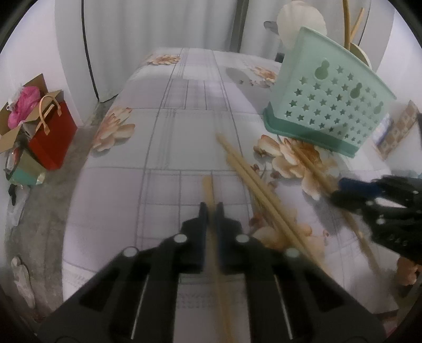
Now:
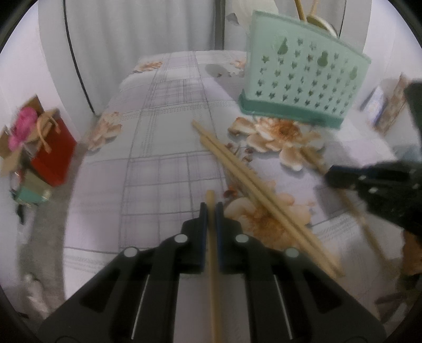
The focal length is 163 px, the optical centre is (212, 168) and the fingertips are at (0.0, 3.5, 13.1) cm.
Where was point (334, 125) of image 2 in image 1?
[349, 153]
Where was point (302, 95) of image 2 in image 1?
[328, 122]
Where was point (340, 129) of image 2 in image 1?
[354, 157]
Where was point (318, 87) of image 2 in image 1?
[344, 117]
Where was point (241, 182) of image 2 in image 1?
[266, 210]
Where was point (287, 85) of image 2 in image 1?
[318, 110]
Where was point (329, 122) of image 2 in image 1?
[345, 149]
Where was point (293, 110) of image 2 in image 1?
[316, 135]
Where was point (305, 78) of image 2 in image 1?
[335, 106]
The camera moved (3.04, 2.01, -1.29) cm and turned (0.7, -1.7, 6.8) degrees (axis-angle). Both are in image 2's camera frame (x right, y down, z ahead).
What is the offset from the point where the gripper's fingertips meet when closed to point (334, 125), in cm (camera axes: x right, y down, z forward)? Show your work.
In image 1: (349, 153)
Lens distortion: too large to triangulate
Estimated depth ~ 20.8 cm
Right of the camera ~ 20.4 cm
Down from the camera ~ -7.1 cm
From the fingertips = (right, down, depth) - fingertips = (20.4, -7.1, 20.8) - (0.0, 3.5, 13.1) = (20.4, -10.6, 7.7) cm
Between the fingers? no
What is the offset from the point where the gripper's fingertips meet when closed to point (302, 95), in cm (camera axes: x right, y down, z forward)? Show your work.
In image 1: (328, 122)
Lens distortion: too large to triangulate
Estimated depth ~ 17.9 cm
Right of the camera ~ 12.2 cm
Down from the camera ~ -9.9 cm
From the fingertips = (right, down, depth) - fingertips = (12.2, -9.9, 17.9) - (0.0, 3.5, 13.1) = (12.2, -13.4, 4.8) cm
Between the fingers? no
